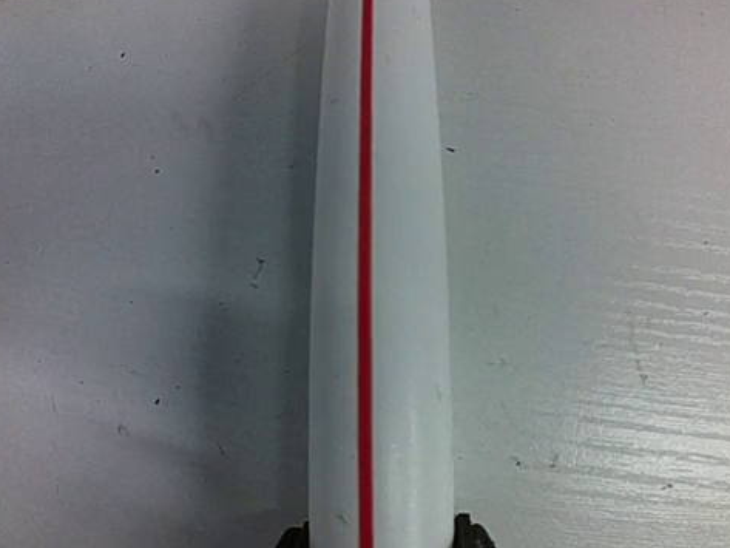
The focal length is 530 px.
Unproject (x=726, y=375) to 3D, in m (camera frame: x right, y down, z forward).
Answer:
(0.075, 0.021, 0.090)

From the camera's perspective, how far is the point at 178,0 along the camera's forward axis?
0.155 m

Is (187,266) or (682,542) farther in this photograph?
(187,266)

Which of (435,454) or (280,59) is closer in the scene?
(435,454)

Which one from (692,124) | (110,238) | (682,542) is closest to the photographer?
(682,542)

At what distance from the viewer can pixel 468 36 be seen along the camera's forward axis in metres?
0.126

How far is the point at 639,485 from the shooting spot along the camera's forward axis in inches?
3.48

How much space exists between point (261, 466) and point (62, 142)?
0.119 m

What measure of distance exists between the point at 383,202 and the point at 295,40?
6.9cm

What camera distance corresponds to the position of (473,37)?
126 millimetres

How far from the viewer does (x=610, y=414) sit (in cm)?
9.4

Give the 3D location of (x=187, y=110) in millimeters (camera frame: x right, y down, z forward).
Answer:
(-50, -46, 138)

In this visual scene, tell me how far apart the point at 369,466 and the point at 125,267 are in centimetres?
8.4

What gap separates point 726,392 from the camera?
8.9cm

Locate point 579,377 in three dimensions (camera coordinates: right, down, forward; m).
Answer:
(0.043, 0.021, 0.097)

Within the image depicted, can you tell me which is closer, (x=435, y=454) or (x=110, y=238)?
(x=435, y=454)

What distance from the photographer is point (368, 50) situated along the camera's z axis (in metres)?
0.111

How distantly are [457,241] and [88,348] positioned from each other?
0.095 meters

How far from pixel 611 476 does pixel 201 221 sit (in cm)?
10.9

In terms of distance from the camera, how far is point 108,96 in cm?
14.8

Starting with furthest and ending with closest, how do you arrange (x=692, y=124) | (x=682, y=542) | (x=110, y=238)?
(x=110, y=238) > (x=692, y=124) > (x=682, y=542)

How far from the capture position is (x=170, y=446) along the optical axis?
11.0 cm

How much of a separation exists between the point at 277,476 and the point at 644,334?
0.082 meters
